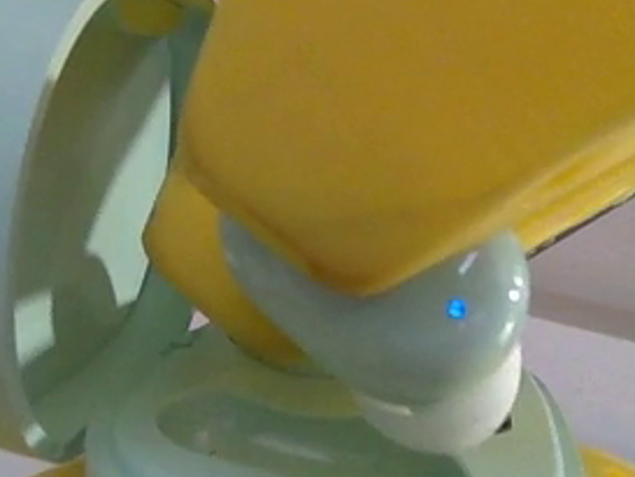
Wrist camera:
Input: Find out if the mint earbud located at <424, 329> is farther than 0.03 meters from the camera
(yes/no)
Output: yes
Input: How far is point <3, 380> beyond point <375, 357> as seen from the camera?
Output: 0.024 meters
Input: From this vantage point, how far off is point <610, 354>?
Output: 0.668 meters
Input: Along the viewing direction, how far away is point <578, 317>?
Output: 0.780 meters
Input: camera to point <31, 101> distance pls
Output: 0.073 meters
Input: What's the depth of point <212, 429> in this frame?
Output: 0.075 meters
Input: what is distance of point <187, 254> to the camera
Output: 0.064 meters
